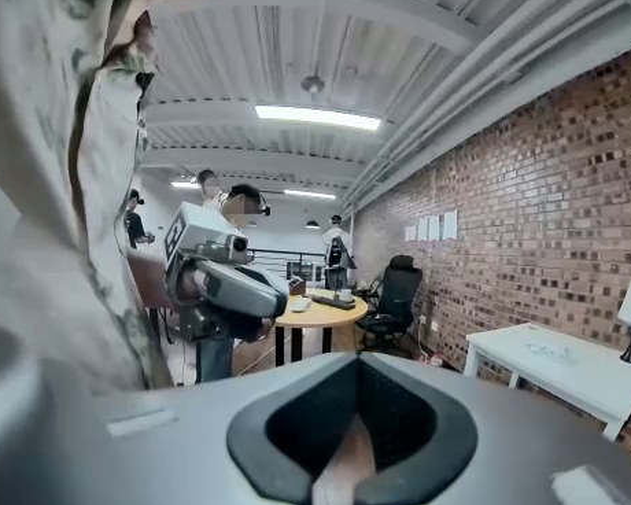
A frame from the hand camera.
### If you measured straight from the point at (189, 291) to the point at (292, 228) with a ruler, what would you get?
479.0 cm

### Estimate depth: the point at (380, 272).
353.6 cm

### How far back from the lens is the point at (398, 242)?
286.7 cm

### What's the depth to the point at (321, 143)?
320.5 cm

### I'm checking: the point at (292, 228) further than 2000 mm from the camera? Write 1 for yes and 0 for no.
1

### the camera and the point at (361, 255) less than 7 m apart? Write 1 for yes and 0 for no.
1

